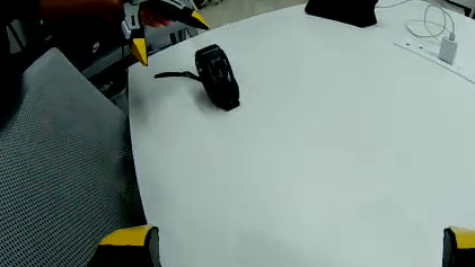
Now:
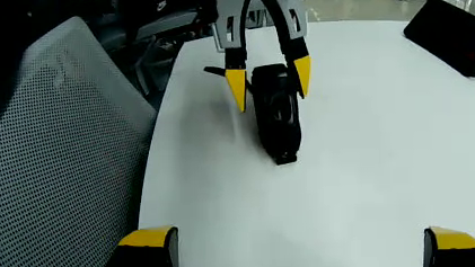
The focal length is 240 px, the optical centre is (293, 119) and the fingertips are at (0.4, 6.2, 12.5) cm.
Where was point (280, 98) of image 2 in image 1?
[217, 62]
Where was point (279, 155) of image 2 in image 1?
[224, 106]
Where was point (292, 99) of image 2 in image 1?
[226, 63]
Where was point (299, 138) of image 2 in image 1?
[238, 91]
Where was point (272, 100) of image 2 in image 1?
[213, 65]
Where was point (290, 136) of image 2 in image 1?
[231, 90]
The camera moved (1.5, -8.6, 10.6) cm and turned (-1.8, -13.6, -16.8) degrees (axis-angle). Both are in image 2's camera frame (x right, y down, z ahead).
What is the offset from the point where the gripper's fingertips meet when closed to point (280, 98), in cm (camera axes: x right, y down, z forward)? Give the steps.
In image 1: (217, 62)
Lens distortion: too large to triangulate
Estimated depth ≈ 23.6 cm
Right of the camera = (x - centre x) * depth / focal length = (280 - 293) * 23.6 / 240 = -1.3 cm
Down from the camera = (y - centre y) * depth / focal length = (98 - 119) * 23.6 / 240 = -2.1 cm
Offset = (right, down, depth) - fingertips = (-1.3, -2.1, 23.6) - (0.4, 6.2, 12.5) = (-1.7, -8.3, 11.1) cm
Would the fingertips close on that exact spot? no
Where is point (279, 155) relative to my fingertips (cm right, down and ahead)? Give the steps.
In image 1: (224, 106)
Lens distortion: small
Corrected for the turn = (224, 106) rotated by (1.8, 13.6, 16.8) degrees = (289, 88)
Disparity in y = 88 - 155 = -67 px
Pixels from centre = 88 - 119 = -31 px
Depth = (focal length * move down - pixels from centre * move ahead) / disparity = (240 * (-8.6) - (-31) * 10.6) / (-67) = (-2064 - (-328.6)) / (-67) = -1735.4 / (-67) = 25.9 cm
Right of the camera = (x - centre x) * depth / focal length = (279 - 293) * 25.9 / 240 = -1.5 cm
Down from the camera = (y - centre y) * depth / focal length = (155 - 119) * 25.9 / 240 = 3.9 cm
Offset = (right, down, depth) - fingertips = (-1.5, 3.9, 25.9) - (0.4, 6.2, 12.5) = (-1.9, -2.3, 13.4) cm
Would the fingertips close on that exact spot? no
